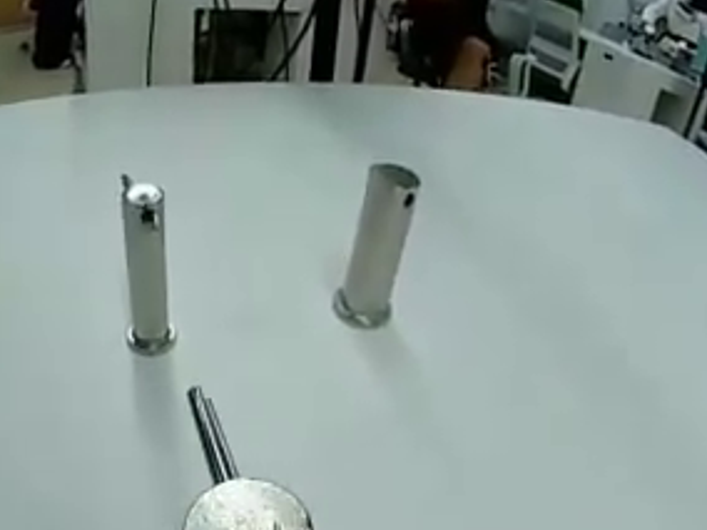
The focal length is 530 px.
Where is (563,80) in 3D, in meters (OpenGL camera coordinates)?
(1.422, 1.184, -3.115)

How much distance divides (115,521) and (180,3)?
1890 mm

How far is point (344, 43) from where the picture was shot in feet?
6.301

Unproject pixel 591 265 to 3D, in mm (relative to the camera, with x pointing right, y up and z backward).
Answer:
(153, 3, -314)

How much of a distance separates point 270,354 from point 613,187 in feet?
1.301

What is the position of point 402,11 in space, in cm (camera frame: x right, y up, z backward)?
(26.8, 111.0, -214.9)

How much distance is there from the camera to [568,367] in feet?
0.749

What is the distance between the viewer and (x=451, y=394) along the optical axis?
0.199m

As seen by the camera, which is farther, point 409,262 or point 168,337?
point 409,262

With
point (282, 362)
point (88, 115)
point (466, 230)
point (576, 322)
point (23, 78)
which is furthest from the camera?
point (23, 78)

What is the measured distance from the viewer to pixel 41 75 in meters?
2.942

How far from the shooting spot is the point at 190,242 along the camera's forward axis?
247 millimetres

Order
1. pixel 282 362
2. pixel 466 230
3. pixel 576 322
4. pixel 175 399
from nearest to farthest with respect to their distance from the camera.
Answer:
pixel 175 399, pixel 282 362, pixel 576 322, pixel 466 230

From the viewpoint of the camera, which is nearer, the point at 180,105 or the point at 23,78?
the point at 180,105

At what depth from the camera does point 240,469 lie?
5.98 inches

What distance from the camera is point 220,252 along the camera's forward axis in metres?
0.244

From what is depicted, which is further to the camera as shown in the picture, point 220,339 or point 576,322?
point 576,322

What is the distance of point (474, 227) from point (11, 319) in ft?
0.837

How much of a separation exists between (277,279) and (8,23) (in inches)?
214.13

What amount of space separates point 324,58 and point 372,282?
0.601 m

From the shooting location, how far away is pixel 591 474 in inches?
7.05

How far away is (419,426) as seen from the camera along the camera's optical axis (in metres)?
0.182

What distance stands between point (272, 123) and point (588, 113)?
53.4 cm
